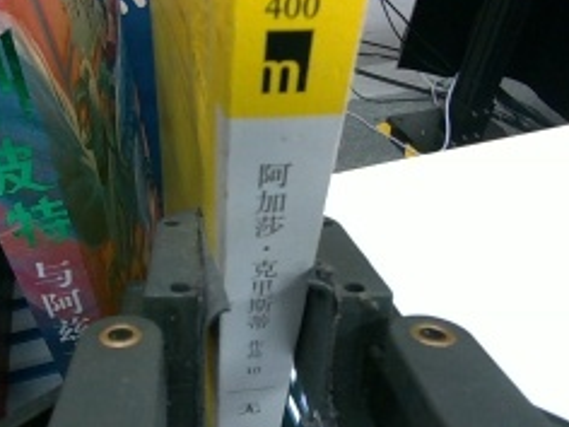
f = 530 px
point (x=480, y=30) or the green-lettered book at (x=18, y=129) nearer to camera green-lettered book at (x=18, y=129)
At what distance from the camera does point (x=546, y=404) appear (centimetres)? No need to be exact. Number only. 27
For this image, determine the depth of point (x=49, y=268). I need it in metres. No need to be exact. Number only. 0.11
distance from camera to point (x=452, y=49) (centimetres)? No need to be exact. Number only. 152
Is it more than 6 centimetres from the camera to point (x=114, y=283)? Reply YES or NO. YES
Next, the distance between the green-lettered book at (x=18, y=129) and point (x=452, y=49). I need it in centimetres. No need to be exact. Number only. 158
